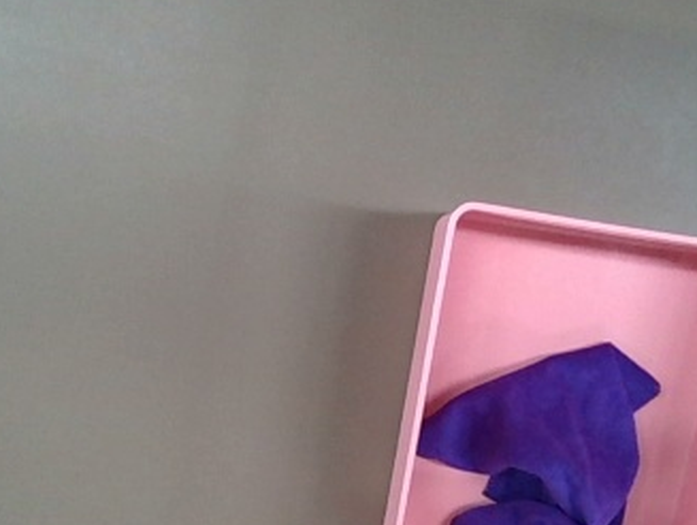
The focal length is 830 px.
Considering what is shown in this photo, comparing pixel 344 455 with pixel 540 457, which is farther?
pixel 344 455

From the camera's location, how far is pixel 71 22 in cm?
56.7

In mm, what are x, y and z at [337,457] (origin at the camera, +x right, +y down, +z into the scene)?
(-8, 146, 607)

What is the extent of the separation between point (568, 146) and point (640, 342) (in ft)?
0.501

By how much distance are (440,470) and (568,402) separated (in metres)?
0.108

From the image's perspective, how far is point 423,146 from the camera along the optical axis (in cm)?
58.9

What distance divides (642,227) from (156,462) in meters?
0.393

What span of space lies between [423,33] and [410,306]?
18.8cm

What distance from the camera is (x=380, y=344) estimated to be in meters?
0.601

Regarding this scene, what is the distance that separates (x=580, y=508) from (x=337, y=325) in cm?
21.1

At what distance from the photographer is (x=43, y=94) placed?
57.0cm

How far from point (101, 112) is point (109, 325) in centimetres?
14.8

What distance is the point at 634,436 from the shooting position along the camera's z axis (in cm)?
59.2

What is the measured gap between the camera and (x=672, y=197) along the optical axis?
60.2cm

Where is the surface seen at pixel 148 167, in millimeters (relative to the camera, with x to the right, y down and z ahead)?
(-140, -65, 578)

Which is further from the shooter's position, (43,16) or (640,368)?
(640,368)

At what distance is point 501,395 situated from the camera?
0.586 metres

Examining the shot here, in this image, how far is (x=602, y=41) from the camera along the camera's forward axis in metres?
0.589

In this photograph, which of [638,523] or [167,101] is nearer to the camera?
[167,101]

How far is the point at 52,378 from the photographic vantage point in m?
0.589

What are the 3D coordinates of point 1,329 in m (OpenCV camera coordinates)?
(-0.251, 0.048, 0.583)
